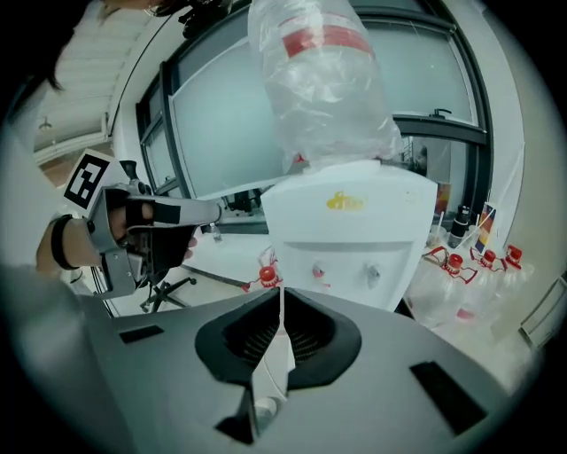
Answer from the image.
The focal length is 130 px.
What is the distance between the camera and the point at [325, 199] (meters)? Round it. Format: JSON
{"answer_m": 0.20}
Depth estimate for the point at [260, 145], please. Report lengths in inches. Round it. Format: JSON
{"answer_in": 34}
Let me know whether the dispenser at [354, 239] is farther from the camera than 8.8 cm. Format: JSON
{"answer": true}
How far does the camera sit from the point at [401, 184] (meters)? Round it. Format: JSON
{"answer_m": 0.15}
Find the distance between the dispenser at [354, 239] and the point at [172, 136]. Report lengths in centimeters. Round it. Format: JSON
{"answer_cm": 185}
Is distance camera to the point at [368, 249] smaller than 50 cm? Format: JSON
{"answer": true}
